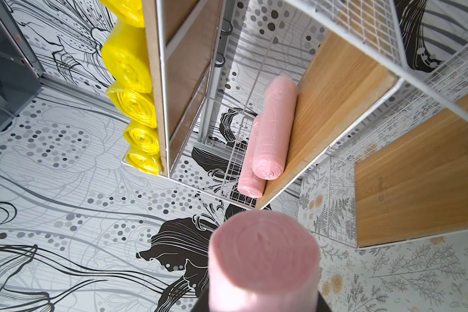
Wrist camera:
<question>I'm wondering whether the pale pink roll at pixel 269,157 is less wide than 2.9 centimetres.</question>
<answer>Nope</answer>
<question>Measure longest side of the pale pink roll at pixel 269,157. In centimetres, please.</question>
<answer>The span of the pale pink roll at pixel 269,157 along its longest direction is 16.0 centimetres.</answer>
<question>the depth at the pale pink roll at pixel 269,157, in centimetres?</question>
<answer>Seen from the camera, the pale pink roll at pixel 269,157 lies at a depth of 27.1 centimetres.</answer>
